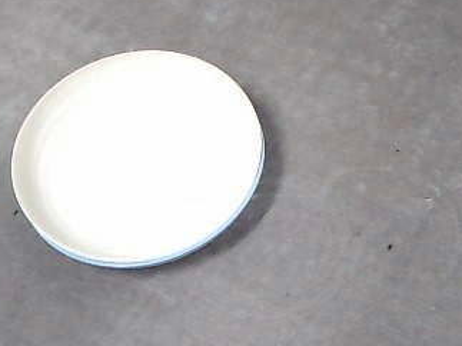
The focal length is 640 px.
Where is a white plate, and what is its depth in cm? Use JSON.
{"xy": [139, 156], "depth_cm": 53.7}
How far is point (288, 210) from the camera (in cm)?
49.3
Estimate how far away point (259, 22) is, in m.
0.607
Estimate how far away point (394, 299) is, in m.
0.439
